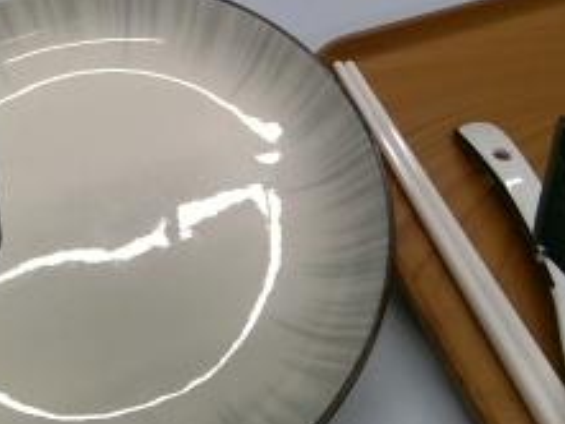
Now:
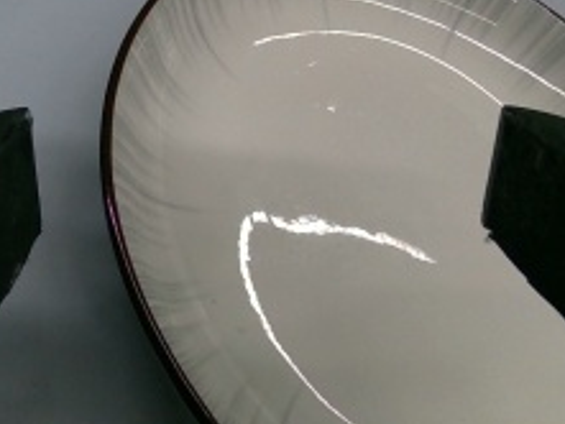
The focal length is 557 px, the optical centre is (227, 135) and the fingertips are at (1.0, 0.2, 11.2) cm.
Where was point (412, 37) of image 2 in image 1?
[93, 61]
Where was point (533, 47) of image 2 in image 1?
[194, 25]
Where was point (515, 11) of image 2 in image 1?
[166, 1]
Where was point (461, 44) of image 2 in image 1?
[139, 48]
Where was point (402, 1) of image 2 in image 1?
[71, 33]
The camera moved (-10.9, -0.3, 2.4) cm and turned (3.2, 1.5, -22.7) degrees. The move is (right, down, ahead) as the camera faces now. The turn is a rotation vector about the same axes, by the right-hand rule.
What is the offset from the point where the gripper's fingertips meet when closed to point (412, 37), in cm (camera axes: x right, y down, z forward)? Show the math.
Match in image 1: (93, 61)
Lens distortion: small
With the camera's turn undone = (93, 61) rotated by (-3.2, -1.5, 22.7) degrees = (112, 43)
Disparity in x = 112 - 412 = -300 px
Pixels from centre = 112 - 227 = -115 px
Depth = (focal length × move right - pixels from centre × move ahead) / disparity = (557 × (-10.9) - (-115) × 2.4) / (-300) = (-6071.3 - (-276)) / (-300) = -5795.3 / (-300) = 19.3 cm
Right of the camera = (x - centre x) × depth / focal length = (412 - 227) × 19.3 / 557 = 6.4 cm
Down from the camera = (y - centre y) × depth / focal length = (37 - 135) × 19.3 / 557 = -3.4 cm
From the fingertips = (right, down, depth) - fingertips = (6.4, -3.4, 19.3) - (1.0, 0.2, 11.2) = (5.4, -3.6, 8.1) cm
Would closing now pinch that exact spot? no
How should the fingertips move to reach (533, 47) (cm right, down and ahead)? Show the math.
Match in image 1: (194, 25)
Lens distortion: small
With the camera's turn undone = (194, 25) rotated by (-3.2, -1.5, 22.7) degrees = (219, 49)
Disparity in x = 219 - 533 = -314 px
Pixels from centre = 219 - 227 = -8 px
Depth = (focal length × move right - pixels from centre × move ahead) / disparity = (557 × (-10.9) - (-8) × 2.4) / (-314) = (-6071.3 - (-19.2)) / (-314) = -6052.1 / (-314) = 19.3 cm
Right of the camera = (x - centre x) × depth / focal length = (533 - 227) × 19.3 / 557 = 10.6 cm
Down from the camera = (y - centre y) × depth / focal length = (47 - 135) × 19.3 / 557 = -3.0 cm
From the fingertips = (right, down, depth) - fingertips = (10.6, -3.0, 19.3) - (1.0, 0.2, 11.2) = (9.6, -3.2, 8.1) cm
Would closing now pinch that exact spot? no
